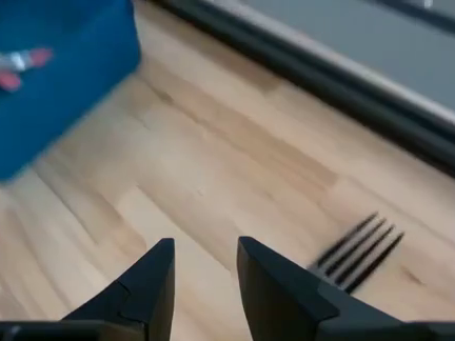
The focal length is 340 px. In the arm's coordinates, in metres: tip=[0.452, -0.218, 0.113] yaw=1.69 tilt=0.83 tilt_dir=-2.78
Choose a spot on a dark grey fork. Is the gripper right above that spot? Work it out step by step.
Dark grey fork: at (356, 254)
Spot straight below the gripper: (241, 298)
Error right in the image ≈ 0.068 m
Error up in the image ≈ 0.022 m
Image right, in the arm's axes = (cos(yaw), sin(yaw)) = (cos(1.69), sin(1.69)) = (-0.119, 0.993)
Image up, in the arm's axes = (-sin(yaw), cos(yaw)) = (-0.993, -0.119)
Move = error right * image right + error up * image up = 0.068 * (-0.119, 0.993) + 0.022 * (-0.993, -0.119) = (-0.030, 0.065) m
Goal = tip + move = (0.452, -0.218) + (-0.030, 0.065) = (0.422, -0.153) m
Length of the move = sqrt((-0.030)^2 + 0.065^2) = 0.072 m
Lined up (within 0.02 m)? 0.072 >= 0.02, so no
